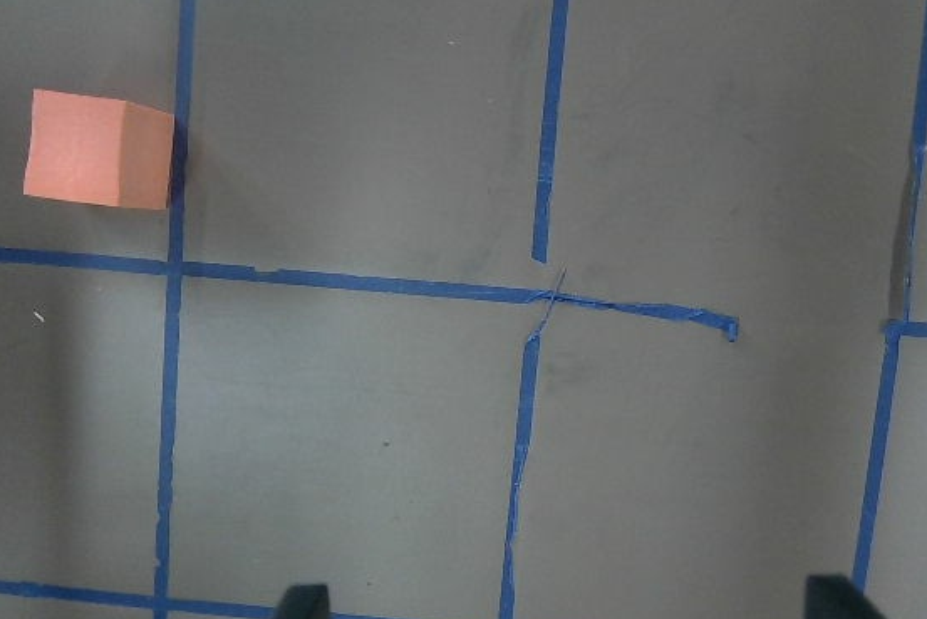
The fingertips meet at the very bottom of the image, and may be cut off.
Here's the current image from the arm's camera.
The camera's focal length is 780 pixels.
lateral correction for the orange block at 101,151 = left by 25 cm
the orange block at 101,151 observed depth = 46 cm
the orange block at 101,151 up/down from approach axis (gripper frame) = up by 12 cm
